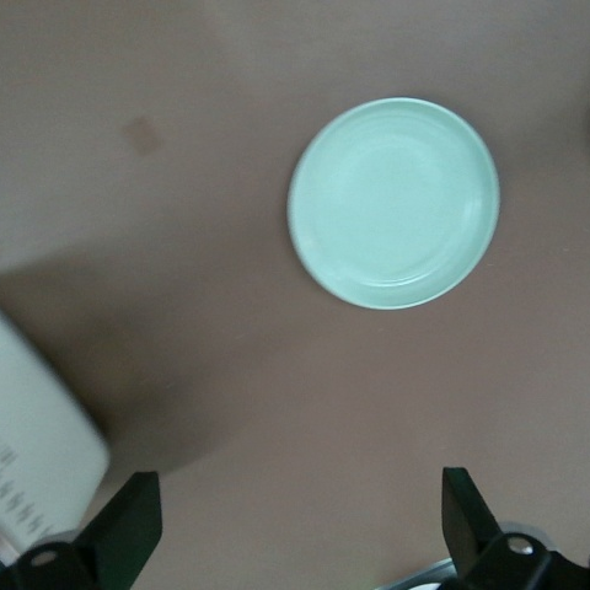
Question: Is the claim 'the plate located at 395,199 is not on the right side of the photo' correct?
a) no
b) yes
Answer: a

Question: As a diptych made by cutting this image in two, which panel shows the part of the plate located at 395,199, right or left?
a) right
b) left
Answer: a

